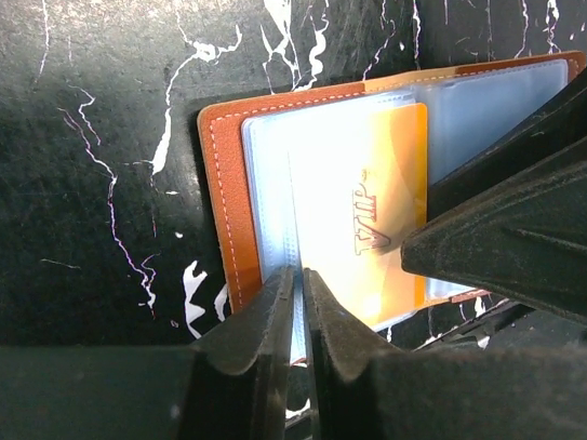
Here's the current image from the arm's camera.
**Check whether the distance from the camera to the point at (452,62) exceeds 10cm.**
Yes

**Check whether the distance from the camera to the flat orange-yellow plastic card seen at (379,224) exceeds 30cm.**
No

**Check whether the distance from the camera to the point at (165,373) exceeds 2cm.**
Yes

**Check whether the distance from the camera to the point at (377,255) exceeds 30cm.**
No

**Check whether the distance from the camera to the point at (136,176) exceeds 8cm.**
Yes

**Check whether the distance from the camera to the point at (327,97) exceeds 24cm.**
No

